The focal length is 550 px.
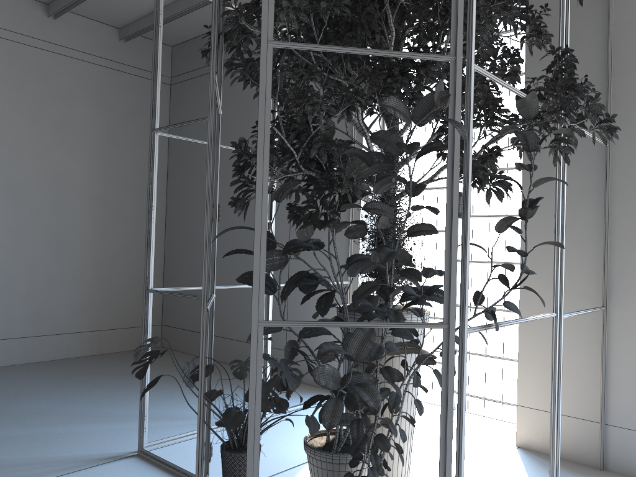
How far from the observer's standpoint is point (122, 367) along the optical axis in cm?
649

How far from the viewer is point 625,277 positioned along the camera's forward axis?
376cm

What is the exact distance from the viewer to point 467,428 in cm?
461

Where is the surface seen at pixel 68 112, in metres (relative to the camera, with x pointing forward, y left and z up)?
(6.87, 3.11, 1.58)

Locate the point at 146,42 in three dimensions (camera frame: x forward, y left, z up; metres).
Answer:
(7.67, 2.38, 2.73)

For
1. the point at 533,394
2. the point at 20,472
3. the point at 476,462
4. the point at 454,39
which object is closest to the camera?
the point at 454,39

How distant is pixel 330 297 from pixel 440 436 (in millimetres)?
995

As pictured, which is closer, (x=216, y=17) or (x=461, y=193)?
(x=461, y=193)

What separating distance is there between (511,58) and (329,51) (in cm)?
217

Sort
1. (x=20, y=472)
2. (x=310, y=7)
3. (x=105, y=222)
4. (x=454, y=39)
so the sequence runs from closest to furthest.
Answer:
(x=454, y=39) < (x=310, y=7) < (x=20, y=472) < (x=105, y=222)

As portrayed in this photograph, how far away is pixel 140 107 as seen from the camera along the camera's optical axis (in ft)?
24.9

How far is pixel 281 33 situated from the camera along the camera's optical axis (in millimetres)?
3660

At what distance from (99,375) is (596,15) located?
579 centimetres

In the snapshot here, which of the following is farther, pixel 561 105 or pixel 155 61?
pixel 155 61

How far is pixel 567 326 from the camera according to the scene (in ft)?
13.1

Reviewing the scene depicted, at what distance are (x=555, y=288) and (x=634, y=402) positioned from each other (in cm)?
130

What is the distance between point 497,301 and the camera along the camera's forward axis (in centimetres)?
253

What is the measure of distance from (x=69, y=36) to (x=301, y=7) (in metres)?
5.48

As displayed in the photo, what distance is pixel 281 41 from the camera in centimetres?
216

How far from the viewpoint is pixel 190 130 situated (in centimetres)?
758

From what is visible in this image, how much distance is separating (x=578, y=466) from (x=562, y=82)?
8.71ft

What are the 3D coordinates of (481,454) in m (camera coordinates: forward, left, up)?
(4.02, -1.19, -1.58)
